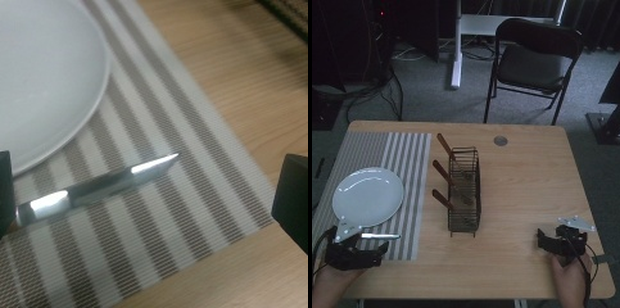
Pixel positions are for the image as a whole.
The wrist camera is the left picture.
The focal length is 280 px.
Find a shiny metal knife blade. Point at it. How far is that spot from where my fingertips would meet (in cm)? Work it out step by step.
Where the fingertips would meet: at (142, 172), depth ~ 11.4 cm
Shiny metal knife blade: at (95, 189), depth ~ 16.8 cm
Ahead = object depth - fingertip depth = 16.8 - 11.4 = 5.4 cm
Right of the fingertips ~ -2.3 cm
Down from the fingertips ~ 1.4 cm
Distance = sqrt(ahead**2 + right**2 + down**2) = sqrt(5.4**2 + (-2.3)**2 + 1.4**2) = 6.0 cm
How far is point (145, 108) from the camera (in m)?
0.205
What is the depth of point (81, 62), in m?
0.211
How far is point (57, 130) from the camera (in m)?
0.180
